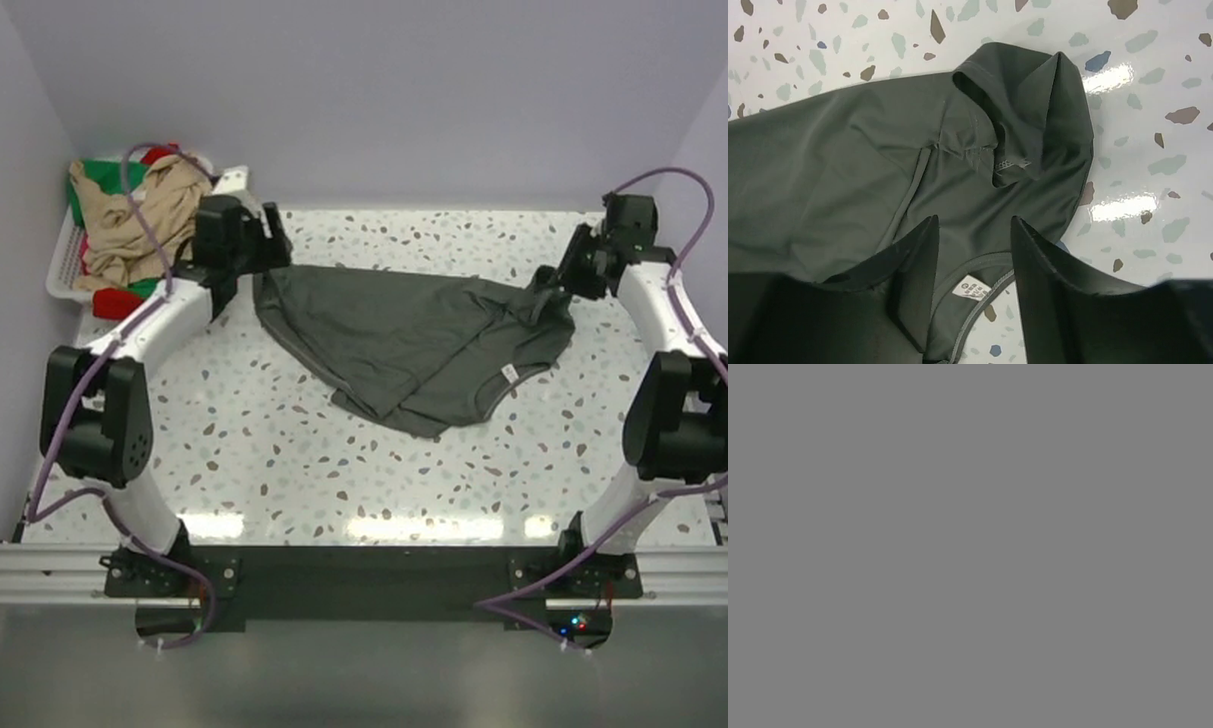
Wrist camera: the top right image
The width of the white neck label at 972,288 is 3 centimetres.
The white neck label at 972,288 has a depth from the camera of 30 centimetres.
